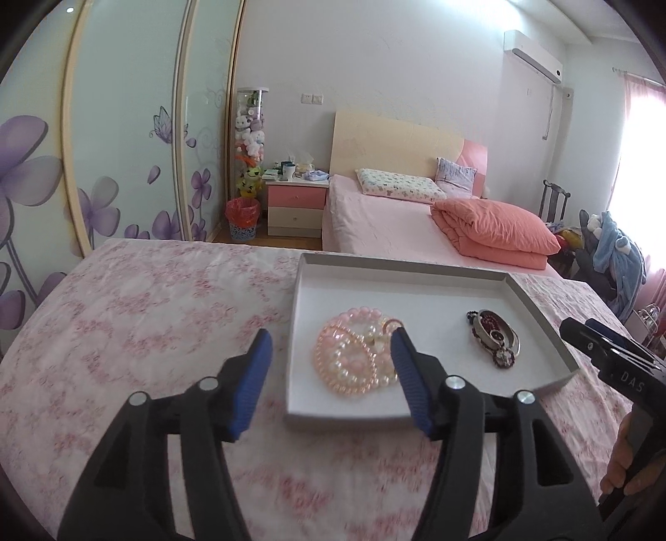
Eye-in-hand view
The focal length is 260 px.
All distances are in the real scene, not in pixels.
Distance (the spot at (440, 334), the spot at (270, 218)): 185.0 centimeters
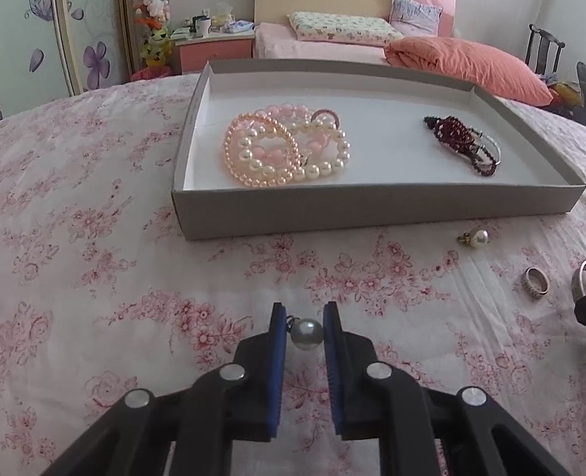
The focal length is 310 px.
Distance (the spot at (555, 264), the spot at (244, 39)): 188.8 centimeters
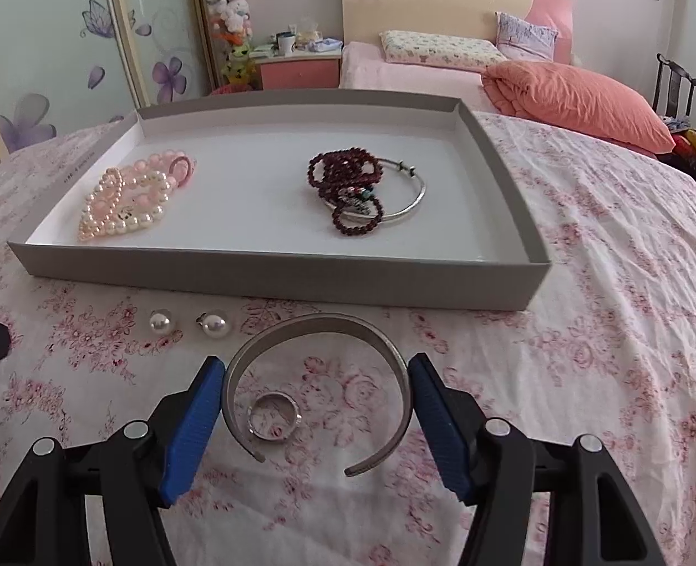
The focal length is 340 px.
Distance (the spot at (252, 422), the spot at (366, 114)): 26.8 centimeters
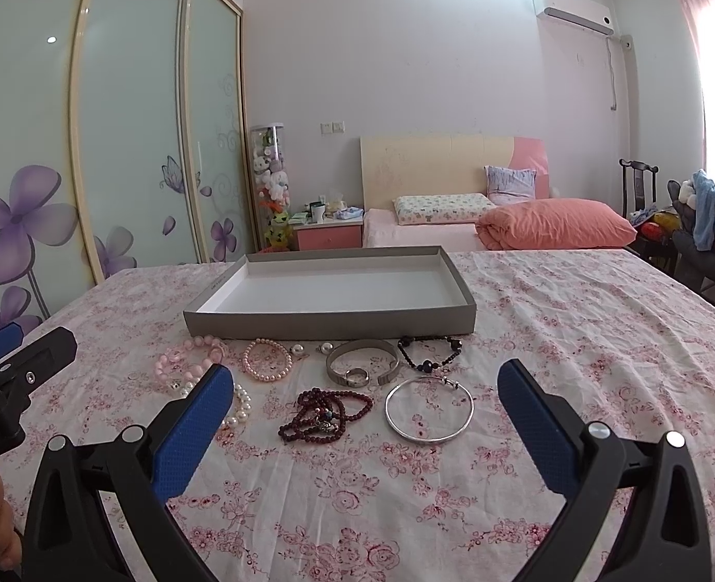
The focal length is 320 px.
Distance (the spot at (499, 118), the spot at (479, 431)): 256.4 centimeters
